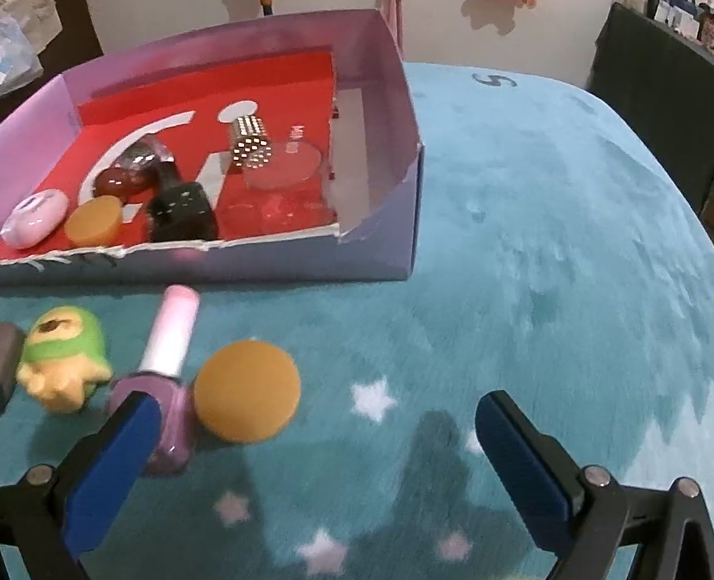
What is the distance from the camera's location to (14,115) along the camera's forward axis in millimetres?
201

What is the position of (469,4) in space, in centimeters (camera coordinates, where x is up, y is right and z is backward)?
(90.1, 38.6, -93.3)

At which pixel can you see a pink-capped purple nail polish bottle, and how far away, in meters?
(166,383), 0.120 meters

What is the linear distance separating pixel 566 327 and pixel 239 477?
0.145 meters

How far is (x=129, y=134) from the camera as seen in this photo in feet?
0.880

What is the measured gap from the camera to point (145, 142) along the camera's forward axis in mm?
207

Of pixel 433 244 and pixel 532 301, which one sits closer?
pixel 532 301

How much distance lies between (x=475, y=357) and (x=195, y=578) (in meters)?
0.133

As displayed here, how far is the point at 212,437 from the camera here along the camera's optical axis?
0.417ft

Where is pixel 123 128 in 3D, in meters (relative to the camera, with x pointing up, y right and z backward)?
(0.146, -0.206, -0.275)

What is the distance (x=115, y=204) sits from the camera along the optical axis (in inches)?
7.20

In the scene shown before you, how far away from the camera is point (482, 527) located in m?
0.106

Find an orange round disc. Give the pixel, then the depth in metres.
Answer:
(248,392), 0.122 metres

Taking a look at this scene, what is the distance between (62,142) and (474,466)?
412mm

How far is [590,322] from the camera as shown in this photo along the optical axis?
0.151 metres

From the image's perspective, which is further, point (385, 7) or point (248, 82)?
point (385, 7)

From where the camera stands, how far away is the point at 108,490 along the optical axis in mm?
66

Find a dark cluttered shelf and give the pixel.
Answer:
[691, 58]

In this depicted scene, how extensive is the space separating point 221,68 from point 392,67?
0.169 m

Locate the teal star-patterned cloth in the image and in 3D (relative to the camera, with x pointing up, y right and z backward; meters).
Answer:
(535, 258), at (0.015, 0.089, -0.175)

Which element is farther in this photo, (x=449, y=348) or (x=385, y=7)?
(x=385, y=7)
